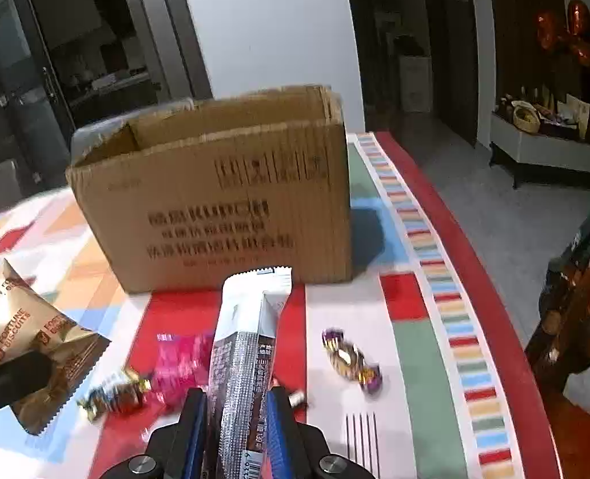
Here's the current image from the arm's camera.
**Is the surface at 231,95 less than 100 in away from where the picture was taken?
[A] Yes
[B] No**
[A] Yes

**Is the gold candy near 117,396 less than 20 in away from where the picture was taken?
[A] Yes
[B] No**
[A] Yes

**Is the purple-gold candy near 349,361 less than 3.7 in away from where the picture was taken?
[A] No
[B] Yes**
[A] No

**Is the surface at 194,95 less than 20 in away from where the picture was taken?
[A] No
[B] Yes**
[A] No

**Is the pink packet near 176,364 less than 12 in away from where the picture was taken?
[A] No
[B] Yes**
[B] Yes

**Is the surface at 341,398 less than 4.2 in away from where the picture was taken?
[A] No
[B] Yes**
[A] No

